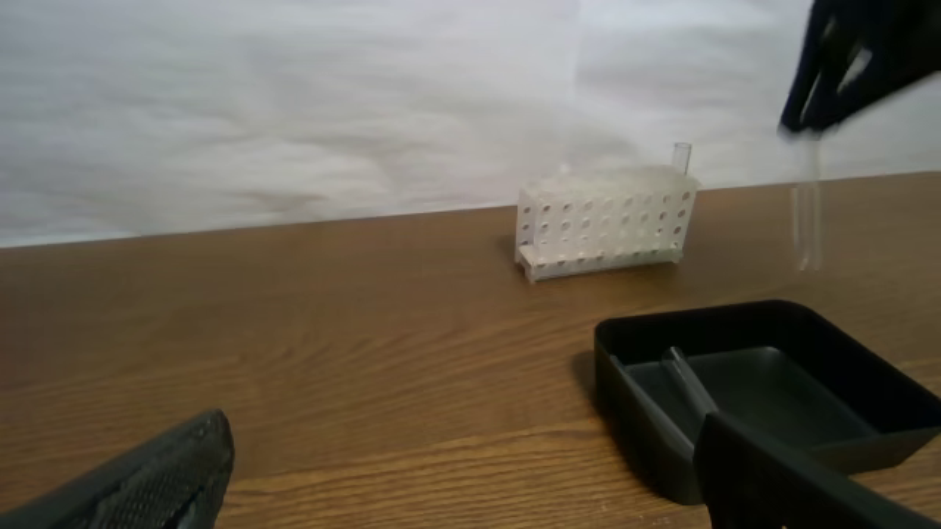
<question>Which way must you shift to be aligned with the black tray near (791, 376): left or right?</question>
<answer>right</answer>
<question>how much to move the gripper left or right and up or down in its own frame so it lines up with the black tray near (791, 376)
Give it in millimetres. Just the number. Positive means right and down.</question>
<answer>(240, 164)</answer>
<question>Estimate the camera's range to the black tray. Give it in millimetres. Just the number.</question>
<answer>363</answer>
